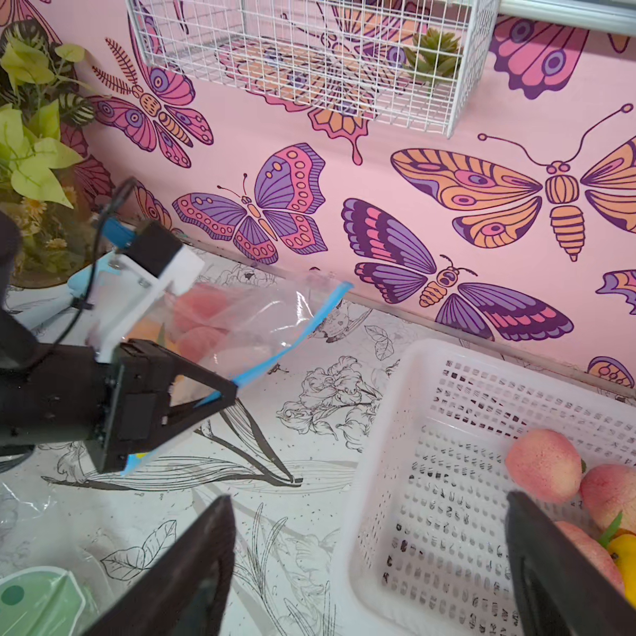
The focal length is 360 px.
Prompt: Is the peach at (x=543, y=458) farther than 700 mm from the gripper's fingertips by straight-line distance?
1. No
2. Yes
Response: 1

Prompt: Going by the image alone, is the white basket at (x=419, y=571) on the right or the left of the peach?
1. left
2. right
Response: 1

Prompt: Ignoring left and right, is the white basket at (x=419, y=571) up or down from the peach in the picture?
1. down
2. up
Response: 1

